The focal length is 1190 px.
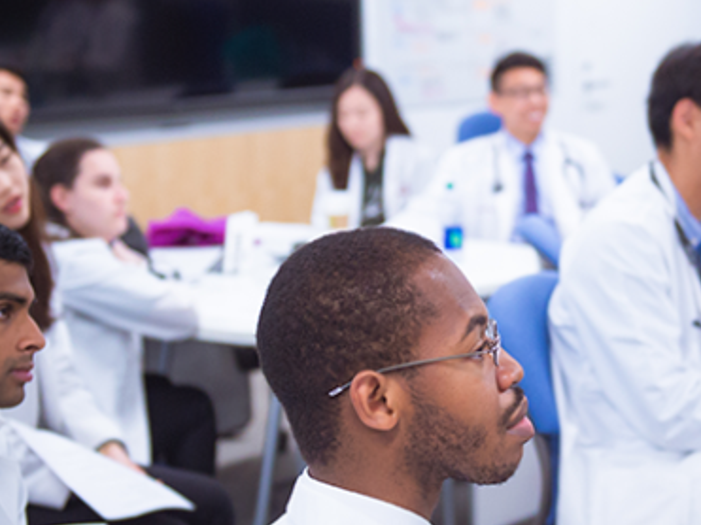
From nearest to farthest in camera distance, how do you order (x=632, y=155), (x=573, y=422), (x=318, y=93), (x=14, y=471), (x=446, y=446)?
(x=446, y=446) → (x=14, y=471) → (x=573, y=422) → (x=318, y=93) → (x=632, y=155)

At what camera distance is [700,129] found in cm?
218

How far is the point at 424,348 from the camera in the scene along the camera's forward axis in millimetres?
1046

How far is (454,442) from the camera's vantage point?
3.49 feet

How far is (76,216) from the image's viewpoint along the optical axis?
3201mm

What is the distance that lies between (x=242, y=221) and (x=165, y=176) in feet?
5.66

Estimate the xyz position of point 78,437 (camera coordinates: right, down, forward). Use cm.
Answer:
(-56, 36, 252)

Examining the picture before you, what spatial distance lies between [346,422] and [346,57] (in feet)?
17.0

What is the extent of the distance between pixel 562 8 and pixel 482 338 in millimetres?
6112

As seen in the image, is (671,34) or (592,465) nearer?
(592,465)

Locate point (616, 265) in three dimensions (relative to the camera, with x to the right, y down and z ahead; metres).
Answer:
(0.46, 0.00, 2.05)

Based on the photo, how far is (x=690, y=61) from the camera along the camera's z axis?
2.18 m

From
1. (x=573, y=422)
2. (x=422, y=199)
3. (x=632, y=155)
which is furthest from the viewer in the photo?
(x=632, y=155)

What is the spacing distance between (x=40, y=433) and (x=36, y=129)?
10.4 ft

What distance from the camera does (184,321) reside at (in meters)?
2.98

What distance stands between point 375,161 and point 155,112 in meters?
1.41

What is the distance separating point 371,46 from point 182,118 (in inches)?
44.0

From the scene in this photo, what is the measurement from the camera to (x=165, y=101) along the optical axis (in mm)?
5573

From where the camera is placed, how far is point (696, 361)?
84.8 inches

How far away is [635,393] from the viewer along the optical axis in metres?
2.00

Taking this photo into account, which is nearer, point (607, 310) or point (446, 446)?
point (446, 446)

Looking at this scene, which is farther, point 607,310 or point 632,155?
point 632,155

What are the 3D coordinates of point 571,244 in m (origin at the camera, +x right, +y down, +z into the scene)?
(0.41, -0.03, 2.16)
